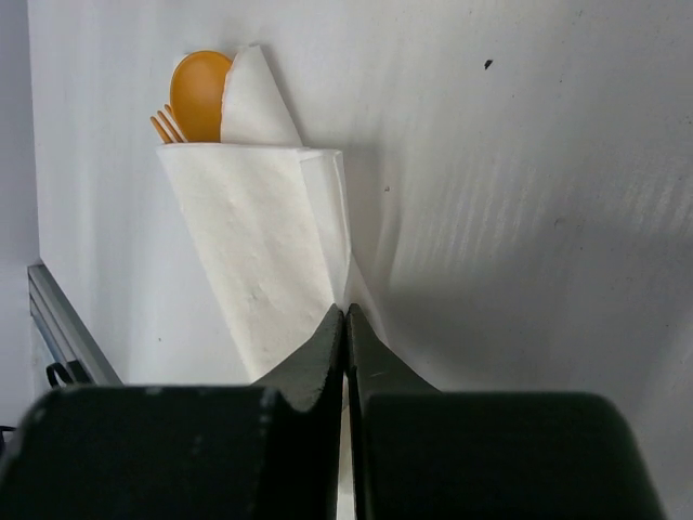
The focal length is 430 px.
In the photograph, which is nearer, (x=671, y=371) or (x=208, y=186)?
(x=671, y=371)

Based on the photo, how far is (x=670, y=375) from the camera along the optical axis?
94 millimetres

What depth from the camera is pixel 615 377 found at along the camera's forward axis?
10.1 cm

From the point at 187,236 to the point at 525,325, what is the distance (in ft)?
0.638

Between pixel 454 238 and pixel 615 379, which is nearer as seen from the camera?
pixel 615 379

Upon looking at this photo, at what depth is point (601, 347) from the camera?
0.337ft

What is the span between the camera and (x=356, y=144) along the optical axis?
0.150 m

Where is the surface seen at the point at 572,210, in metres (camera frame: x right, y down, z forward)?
(0.054, -0.013, 0.104)

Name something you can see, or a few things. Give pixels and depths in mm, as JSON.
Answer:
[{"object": "orange spoon bowl", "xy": [198, 92], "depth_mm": 188}, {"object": "paper napkin", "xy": [260, 248], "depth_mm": 178}]

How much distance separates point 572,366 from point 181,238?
0.216 meters

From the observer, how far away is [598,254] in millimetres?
101

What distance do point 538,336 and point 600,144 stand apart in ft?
0.165

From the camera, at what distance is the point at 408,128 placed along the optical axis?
0.134 m

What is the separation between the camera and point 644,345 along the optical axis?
0.096 metres

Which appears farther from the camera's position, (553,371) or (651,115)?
(553,371)

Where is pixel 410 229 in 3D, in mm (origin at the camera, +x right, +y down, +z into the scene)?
(19, -11, 138)

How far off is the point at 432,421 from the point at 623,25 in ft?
0.338

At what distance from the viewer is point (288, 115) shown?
0.548ft
